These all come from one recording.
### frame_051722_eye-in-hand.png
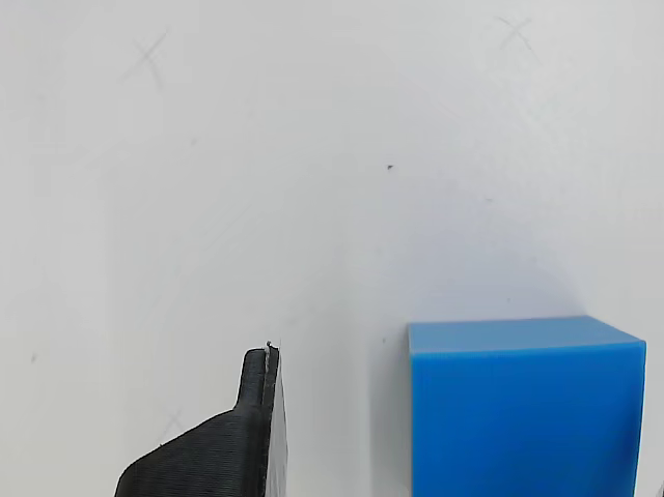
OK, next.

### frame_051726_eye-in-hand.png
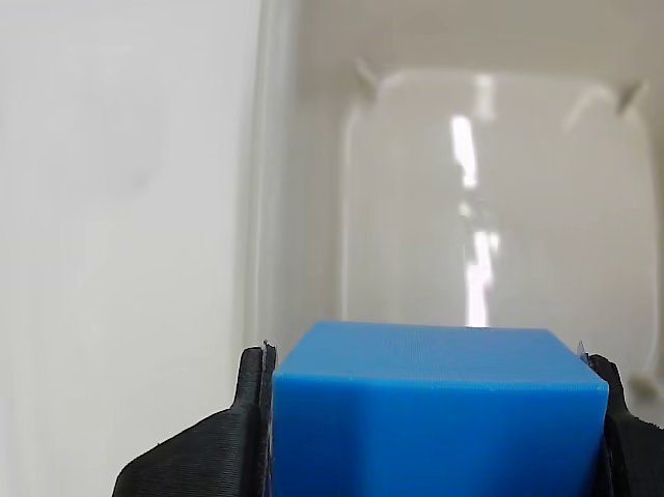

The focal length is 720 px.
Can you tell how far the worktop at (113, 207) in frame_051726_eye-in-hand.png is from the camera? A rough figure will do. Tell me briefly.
The camera is 0.26 m from the worktop at (113, 207) in frame_051726_eye-in-hand.png.
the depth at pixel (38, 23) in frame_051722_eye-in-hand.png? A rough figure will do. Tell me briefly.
The camera is 0.20 m from pixel (38, 23) in frame_051722_eye-in-hand.png.
